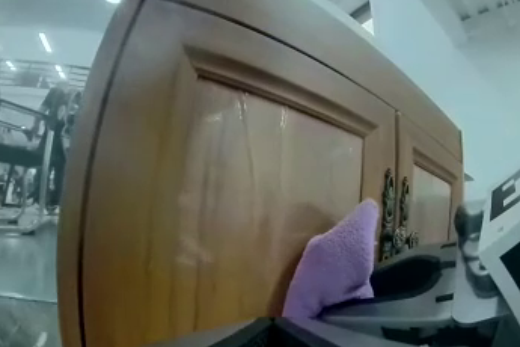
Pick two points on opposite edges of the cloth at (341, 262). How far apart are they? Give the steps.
Physical size ~ 5.2 cm
Endpoints: (299, 259), (373, 265)
Size in the image = sqrt((373 - 299)**2 + (265 - 259)**2) = 74 px
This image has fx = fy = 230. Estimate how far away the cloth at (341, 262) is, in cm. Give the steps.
Depth = focal length * physical size / size in the image = 230 * 5.2 / 74 = 16.2 cm
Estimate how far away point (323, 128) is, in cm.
19.3
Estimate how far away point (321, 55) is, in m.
0.18
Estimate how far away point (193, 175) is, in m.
0.14
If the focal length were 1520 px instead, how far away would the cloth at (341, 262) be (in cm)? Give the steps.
Depth = focal length * physical size / size in the image = 1520 * 5.2 / 74 = 106.8 cm
